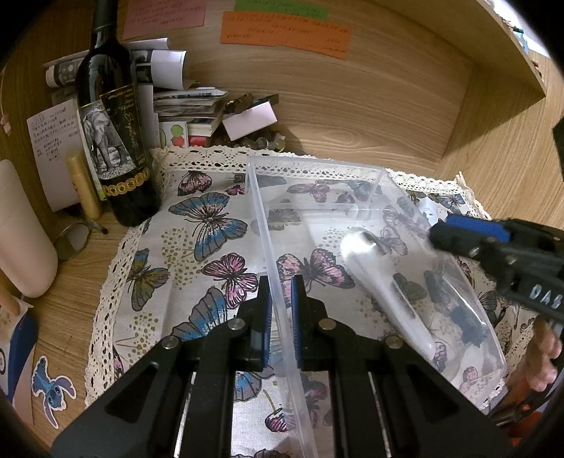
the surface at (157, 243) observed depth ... 7.8 inches
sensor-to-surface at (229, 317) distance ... 6.2 inches
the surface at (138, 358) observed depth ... 4.5 inches
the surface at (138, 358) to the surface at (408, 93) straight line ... 21.3 inches
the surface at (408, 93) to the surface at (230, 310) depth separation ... 5.8 inches
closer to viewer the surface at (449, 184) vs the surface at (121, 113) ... The surface at (121, 113)
